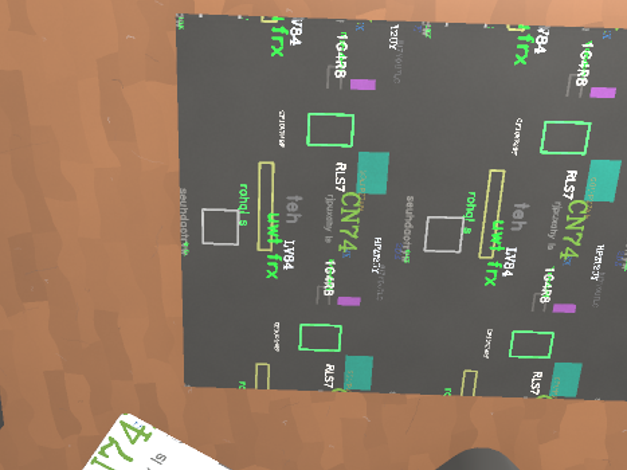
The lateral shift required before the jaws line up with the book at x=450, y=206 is 0.044 metres to the right.
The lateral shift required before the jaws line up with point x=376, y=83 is 0.019 metres to the right.
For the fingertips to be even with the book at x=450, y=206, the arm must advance 0.091 metres.
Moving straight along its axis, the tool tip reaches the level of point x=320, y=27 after 0.086 metres.
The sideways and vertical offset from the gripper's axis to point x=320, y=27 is 0.001 metres to the right and 0.064 metres up.
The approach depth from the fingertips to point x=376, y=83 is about 0.088 metres.
